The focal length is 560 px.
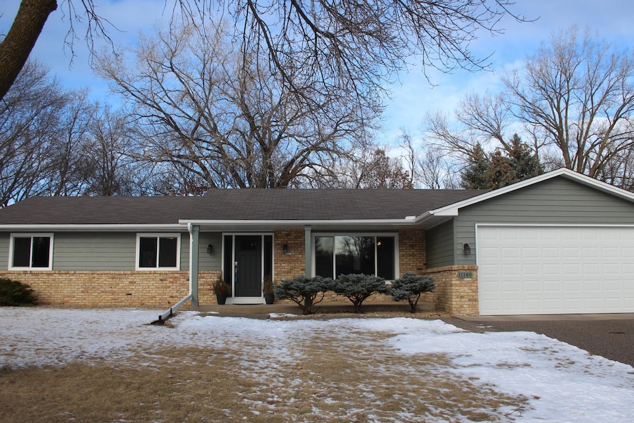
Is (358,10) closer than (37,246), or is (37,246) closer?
(358,10)

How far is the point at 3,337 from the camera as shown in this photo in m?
8.75

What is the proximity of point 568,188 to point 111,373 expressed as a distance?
1132 centimetres

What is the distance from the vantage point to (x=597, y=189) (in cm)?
1357

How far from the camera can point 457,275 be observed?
13.0 meters

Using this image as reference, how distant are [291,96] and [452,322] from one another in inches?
232

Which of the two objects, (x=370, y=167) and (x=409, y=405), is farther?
(x=370, y=167)

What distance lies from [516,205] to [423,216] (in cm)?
225

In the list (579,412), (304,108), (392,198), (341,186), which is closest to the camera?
(579,412)

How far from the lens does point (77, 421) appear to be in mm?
4821

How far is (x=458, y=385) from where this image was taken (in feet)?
20.4

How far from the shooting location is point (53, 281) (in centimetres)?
1646

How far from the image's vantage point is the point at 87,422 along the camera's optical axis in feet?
15.8

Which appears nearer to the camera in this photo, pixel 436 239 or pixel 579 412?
pixel 579 412

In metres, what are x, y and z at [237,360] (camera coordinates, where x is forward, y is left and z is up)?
(7.40, 1.06, -1.98)

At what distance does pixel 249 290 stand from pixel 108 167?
61.8ft

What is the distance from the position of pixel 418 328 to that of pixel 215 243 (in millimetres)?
7795

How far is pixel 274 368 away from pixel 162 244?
10.7 meters

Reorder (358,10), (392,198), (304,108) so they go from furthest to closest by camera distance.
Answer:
(392,198) > (304,108) > (358,10)

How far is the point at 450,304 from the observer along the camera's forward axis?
43.2 feet

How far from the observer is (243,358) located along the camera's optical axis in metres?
7.56

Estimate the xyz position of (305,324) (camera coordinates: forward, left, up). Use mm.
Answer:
(11141, 232, -2254)

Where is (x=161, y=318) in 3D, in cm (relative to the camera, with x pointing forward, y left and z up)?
(1095, 305, -210)
